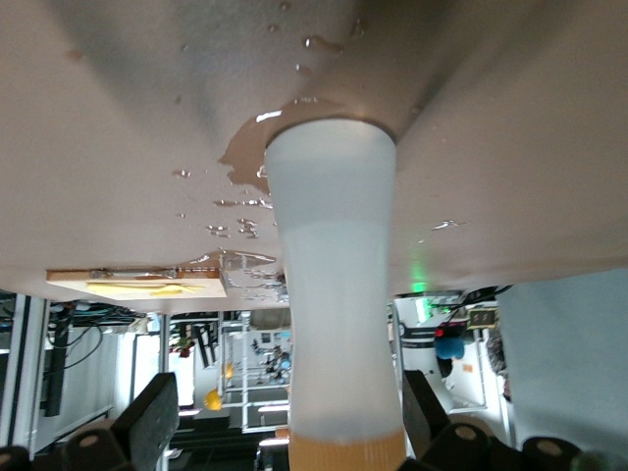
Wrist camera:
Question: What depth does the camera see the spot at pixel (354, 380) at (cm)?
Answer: 15.7 cm

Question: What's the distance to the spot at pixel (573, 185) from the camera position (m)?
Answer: 0.289 m

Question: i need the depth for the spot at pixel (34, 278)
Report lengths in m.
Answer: 0.564 m

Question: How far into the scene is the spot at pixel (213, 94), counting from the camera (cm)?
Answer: 15.5 cm

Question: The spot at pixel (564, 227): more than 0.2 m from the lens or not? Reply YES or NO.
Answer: YES

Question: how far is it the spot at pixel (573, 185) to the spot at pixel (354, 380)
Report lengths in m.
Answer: 0.245 m

